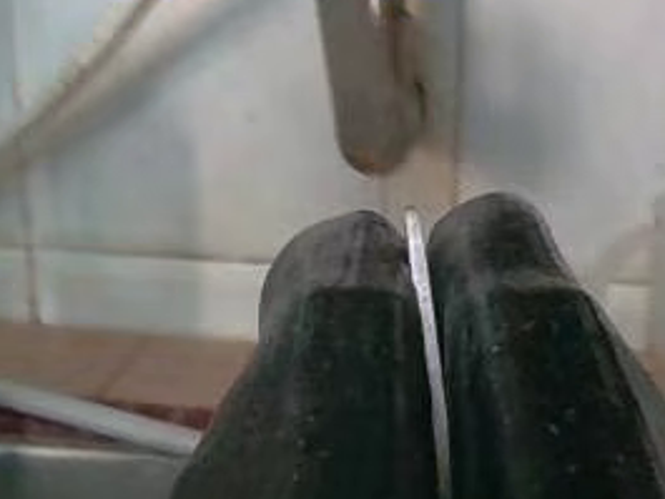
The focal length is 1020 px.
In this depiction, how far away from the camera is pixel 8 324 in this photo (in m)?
0.458

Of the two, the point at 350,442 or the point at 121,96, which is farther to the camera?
the point at 121,96

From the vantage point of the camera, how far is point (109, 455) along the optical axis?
1.232 ft

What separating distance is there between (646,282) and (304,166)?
0.143 metres

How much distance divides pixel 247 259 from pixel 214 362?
4.6 cm

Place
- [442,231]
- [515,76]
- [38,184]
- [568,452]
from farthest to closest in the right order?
[38,184]
[515,76]
[442,231]
[568,452]

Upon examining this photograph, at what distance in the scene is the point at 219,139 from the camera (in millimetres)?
421

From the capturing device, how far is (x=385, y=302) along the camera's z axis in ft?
0.251

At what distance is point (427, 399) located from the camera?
0.232 ft

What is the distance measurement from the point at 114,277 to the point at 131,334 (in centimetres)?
2.7

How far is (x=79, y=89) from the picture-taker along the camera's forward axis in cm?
41.1

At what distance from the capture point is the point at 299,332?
0.074 metres

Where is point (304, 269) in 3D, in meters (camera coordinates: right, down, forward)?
(-0.002, 0.002, 0.085)

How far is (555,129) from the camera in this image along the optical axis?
39.7cm

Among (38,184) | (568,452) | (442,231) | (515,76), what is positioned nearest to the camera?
(568,452)

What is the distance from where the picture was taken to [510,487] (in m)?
0.061

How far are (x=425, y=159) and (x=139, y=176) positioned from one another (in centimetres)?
12.3

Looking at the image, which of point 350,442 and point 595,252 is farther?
point 595,252

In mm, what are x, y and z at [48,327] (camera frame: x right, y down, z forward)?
(-128, 34, 457)

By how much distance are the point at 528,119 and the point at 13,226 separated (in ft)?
0.754

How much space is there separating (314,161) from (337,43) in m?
0.094

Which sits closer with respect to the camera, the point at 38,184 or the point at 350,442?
the point at 350,442

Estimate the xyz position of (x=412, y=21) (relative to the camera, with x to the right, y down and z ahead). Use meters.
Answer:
(0.030, -0.086, 0.374)
